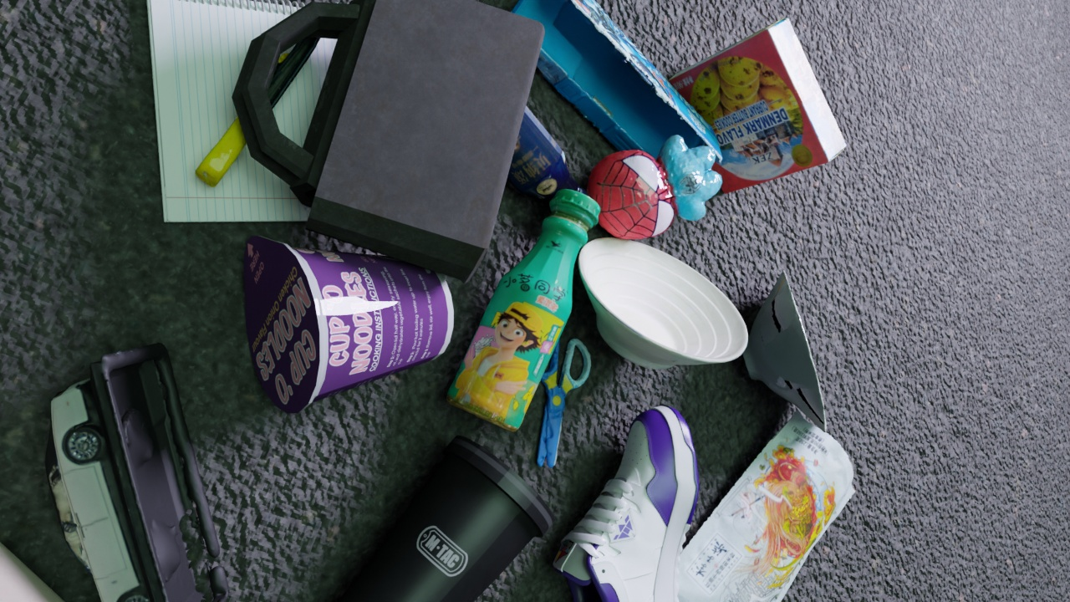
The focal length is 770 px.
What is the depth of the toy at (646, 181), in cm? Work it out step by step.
Edge pixels: (587, 193), (721, 154)
Physical size across the view ≈ 13.5 cm
Size in the image = √((721 − 587)² + (193 − 154)²) = 140 px
Depth = focal length × physical size ÷ size in the image = 770 × 13.5 ÷ 140 = 74.2 cm
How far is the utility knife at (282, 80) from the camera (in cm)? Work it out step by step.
Edge pixels: (310, 39), (206, 184)
Physical size across the view ≈ 13.7 cm
Size in the image = √((310 − 206)² + (184 − 39)²) = 178 px
Depth = focal length × physical size ÷ size in the image = 770 × 13.7 ÷ 178 = 59.3 cm
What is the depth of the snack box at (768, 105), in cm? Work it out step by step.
Edge pixels: (732, 45), (793, 173)
Physical size across the view ≈ 14.7 cm
Size in the image = √((793 − 732)² + (173 − 45)²) = 142 px
Depth = focal length × physical size ÷ size in the image = 770 × 14.7 ÷ 142 = 79.7 cm
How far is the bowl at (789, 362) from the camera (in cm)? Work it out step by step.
Edge pixels: (782, 273), (825, 432)
Physical size across the view ≈ 17.7 cm
Size in the image = √((825 − 782)² + (432 − 273)²) = 165 px
Depth = focal length × physical size ÷ size in the image = 770 × 17.7 ÷ 165 = 82.6 cm
